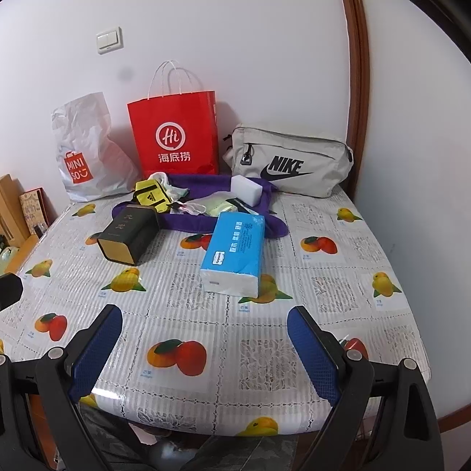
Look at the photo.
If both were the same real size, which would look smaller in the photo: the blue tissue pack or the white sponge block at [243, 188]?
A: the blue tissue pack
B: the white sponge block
B

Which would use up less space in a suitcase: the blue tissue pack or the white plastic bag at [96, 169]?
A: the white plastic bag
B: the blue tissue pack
B

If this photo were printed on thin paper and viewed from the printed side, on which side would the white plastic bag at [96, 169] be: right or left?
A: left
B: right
A

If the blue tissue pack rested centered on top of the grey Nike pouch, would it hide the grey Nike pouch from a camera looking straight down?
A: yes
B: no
B

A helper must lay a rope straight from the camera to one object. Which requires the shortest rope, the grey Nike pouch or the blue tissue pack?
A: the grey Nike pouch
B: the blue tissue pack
B

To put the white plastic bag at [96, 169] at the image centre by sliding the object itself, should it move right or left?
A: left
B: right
B

